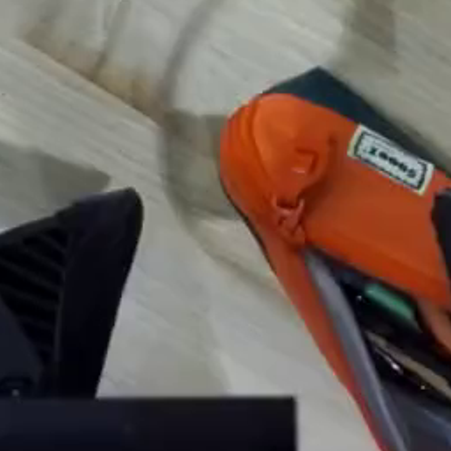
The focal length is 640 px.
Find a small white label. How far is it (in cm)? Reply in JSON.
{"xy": [372, 150], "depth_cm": 27.3}
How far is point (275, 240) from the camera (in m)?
0.250
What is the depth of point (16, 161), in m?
0.335
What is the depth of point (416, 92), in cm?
31.0
